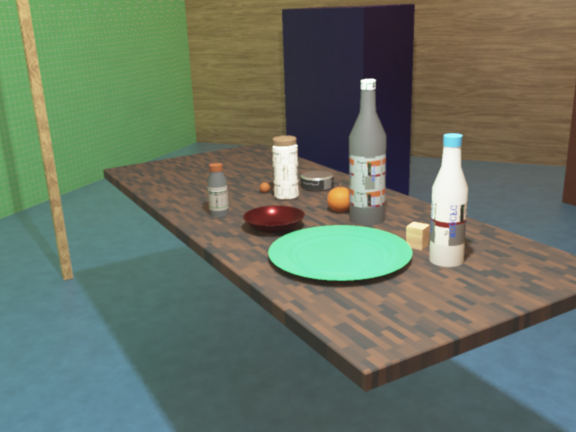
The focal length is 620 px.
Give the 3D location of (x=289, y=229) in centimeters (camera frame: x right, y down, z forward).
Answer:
(0.3, 2.8, 129.4)

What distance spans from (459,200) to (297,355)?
3.630 ft

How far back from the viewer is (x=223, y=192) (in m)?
1.40

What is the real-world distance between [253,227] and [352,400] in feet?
2.51

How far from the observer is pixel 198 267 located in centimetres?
274.4

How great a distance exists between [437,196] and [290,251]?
0.956 feet

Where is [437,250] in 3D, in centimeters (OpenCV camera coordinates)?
(26.6, 6.2, 111.8)

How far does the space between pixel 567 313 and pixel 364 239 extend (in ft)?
4.45

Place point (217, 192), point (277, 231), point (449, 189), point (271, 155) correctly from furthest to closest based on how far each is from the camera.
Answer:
point (271, 155), point (217, 192), point (277, 231), point (449, 189)

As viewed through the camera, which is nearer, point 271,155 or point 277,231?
point 277,231

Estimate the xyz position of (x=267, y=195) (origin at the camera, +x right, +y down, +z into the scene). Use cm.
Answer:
(-5.3, -5.3, 156.6)

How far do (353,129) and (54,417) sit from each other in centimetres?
120.4

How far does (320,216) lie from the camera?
1398 millimetres

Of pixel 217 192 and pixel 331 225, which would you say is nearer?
pixel 331 225

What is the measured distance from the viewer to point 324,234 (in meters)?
1.26

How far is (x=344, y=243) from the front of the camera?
123.1 cm

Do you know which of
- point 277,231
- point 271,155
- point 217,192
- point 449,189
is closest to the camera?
point 449,189

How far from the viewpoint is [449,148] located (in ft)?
3.50

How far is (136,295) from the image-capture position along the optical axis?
8.179 ft

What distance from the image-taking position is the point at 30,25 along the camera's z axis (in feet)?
7.58

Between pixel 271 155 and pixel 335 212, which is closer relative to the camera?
pixel 335 212

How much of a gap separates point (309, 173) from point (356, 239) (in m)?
0.41

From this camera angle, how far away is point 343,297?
1.02 meters
